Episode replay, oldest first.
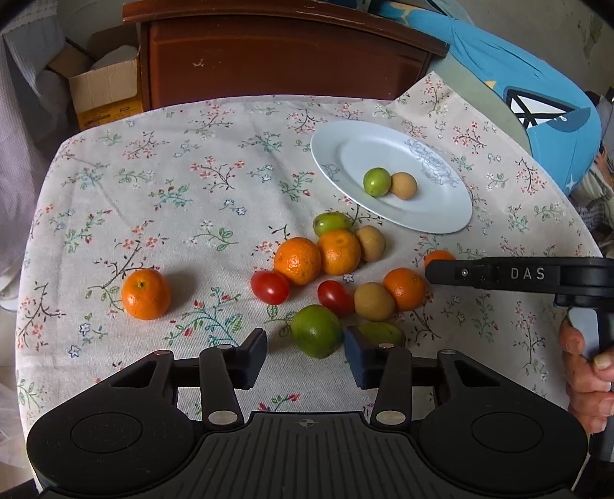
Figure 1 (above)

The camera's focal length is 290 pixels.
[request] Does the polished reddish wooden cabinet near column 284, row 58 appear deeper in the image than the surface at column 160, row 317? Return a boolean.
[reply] true
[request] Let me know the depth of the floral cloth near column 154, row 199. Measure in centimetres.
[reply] Close to 22.6 centimetres.
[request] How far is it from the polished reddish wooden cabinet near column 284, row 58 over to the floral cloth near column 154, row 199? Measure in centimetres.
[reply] Approximately 26.3 centimetres.
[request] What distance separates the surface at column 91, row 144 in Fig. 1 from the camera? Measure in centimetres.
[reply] Roughly 25.0 centimetres.
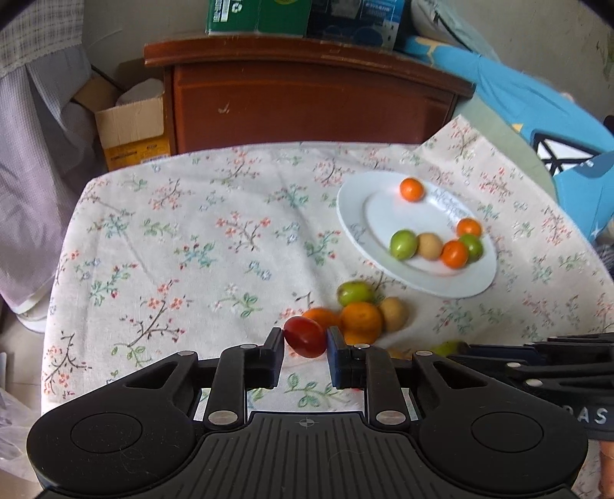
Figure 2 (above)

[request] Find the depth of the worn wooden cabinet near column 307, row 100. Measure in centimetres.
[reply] Roughly 33.8 centimetres from the viewpoint.
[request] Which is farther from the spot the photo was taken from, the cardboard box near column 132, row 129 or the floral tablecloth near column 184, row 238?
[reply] The cardboard box, it's more distant.
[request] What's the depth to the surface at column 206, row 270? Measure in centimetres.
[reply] Around 24.1 centimetres.
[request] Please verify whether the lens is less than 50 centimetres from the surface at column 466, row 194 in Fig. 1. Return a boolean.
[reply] true
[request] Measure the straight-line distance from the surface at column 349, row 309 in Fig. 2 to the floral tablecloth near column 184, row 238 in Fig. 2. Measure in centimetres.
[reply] That's roughly 17.0 centimetres.
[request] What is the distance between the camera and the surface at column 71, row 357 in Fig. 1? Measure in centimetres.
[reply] Roughly 13.2 centimetres.
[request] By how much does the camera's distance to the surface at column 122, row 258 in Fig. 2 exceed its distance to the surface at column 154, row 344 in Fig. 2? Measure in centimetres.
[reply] The surface at column 122, row 258 in Fig. 2 is farther by 4.5 centimetres.
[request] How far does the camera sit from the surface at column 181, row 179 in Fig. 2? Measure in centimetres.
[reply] Estimated at 31.6 centimetres.
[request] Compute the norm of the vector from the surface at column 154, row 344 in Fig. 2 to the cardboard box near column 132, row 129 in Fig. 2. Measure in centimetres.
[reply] My estimate is 39.1 centimetres.
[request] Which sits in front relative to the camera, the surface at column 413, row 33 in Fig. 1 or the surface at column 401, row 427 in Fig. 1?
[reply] The surface at column 401, row 427 in Fig. 1.
